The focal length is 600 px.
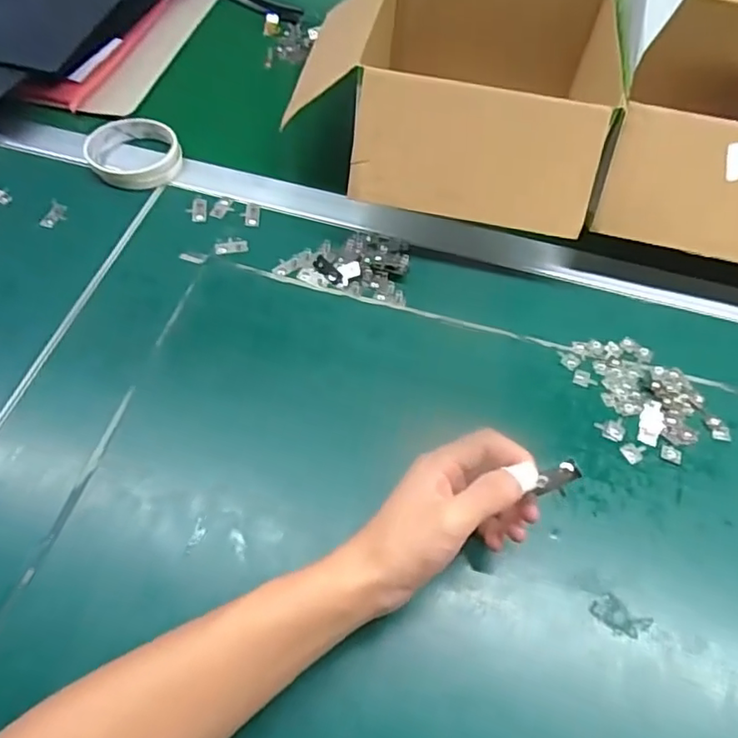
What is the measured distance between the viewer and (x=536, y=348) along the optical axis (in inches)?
19.67

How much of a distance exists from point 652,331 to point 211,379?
37.3 cm

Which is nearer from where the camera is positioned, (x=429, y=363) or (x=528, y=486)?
(x=528, y=486)

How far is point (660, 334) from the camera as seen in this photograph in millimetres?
522

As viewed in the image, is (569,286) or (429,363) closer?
(429,363)

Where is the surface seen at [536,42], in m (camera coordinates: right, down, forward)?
(0.179, -0.349, 0.635)

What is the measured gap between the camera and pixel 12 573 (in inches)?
14.86

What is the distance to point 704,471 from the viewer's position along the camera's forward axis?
0.46 meters

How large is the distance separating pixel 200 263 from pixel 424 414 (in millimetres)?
238

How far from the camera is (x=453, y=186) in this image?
0.50 meters

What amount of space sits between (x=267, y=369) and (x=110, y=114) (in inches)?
15.75

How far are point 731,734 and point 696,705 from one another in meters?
0.02

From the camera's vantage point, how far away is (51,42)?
61.2 centimetres

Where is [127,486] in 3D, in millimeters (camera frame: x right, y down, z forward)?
(-167, 81, 417)

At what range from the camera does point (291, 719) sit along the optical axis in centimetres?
34.7

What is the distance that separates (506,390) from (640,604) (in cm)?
17.1

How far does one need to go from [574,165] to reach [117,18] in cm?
54.8

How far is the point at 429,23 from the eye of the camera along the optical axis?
0.63 m

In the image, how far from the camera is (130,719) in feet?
0.96

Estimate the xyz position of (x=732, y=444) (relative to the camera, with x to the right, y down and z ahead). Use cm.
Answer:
(28.0, 5.8, 46.9)

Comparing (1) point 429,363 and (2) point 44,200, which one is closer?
(1) point 429,363

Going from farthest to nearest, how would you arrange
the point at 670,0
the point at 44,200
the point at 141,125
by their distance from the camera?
1. the point at 141,125
2. the point at 44,200
3. the point at 670,0

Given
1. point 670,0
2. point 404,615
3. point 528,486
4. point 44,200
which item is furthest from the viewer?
point 44,200
